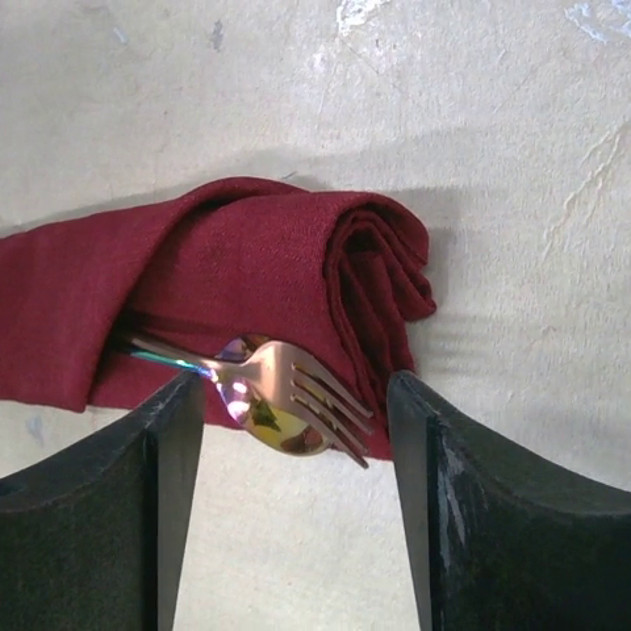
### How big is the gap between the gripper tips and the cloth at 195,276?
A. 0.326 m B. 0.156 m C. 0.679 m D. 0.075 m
D.

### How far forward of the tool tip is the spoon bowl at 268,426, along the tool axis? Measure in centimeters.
1.3 cm

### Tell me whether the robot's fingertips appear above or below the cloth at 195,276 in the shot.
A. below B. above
A.

